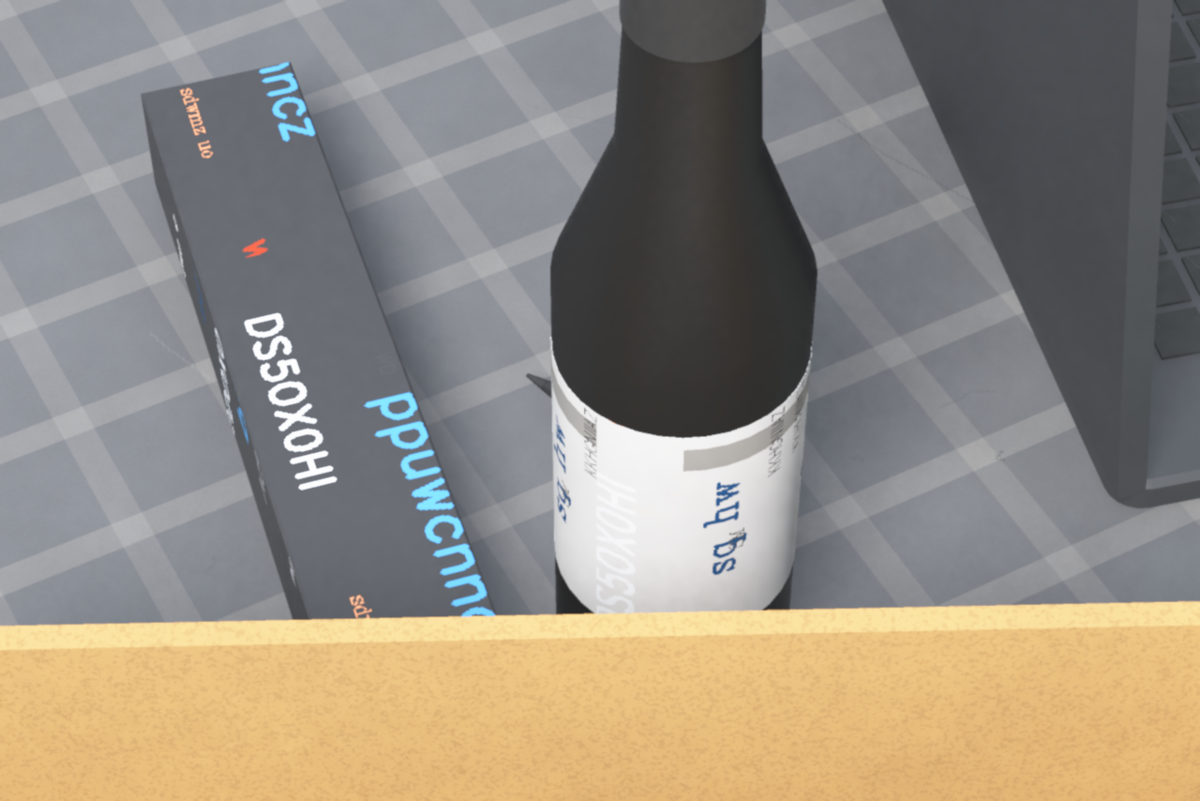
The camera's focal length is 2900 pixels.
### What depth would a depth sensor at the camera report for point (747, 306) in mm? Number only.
628

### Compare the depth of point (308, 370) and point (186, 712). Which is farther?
point (308, 370)

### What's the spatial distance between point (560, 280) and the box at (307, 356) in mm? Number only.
143

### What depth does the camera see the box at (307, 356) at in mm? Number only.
768

